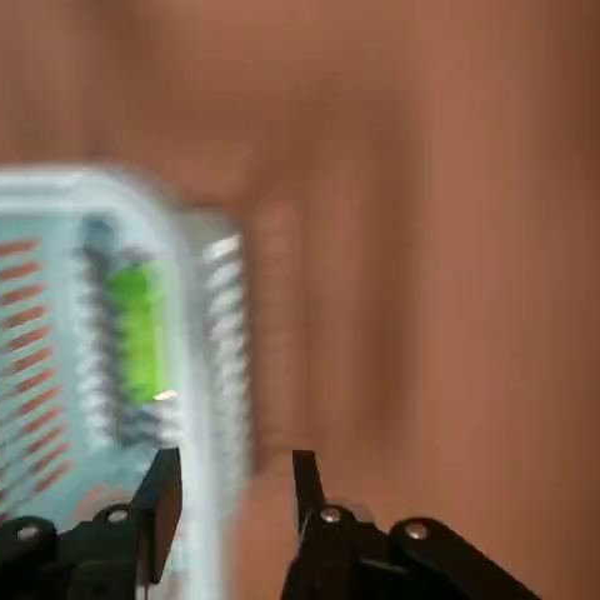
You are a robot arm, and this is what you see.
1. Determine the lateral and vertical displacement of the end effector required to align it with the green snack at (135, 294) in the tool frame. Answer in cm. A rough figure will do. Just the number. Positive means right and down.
-10, -3
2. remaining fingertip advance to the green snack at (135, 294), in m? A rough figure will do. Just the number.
0.24
